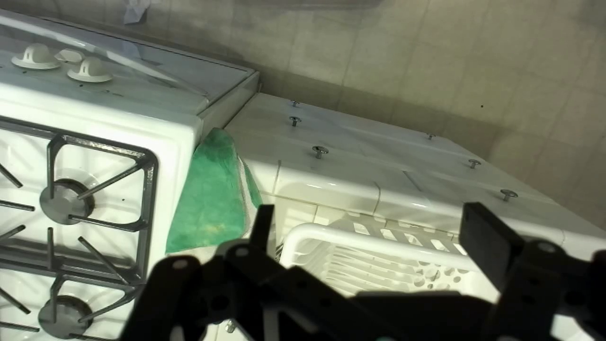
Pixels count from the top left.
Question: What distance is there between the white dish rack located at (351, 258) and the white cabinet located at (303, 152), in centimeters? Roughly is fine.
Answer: ~20 cm

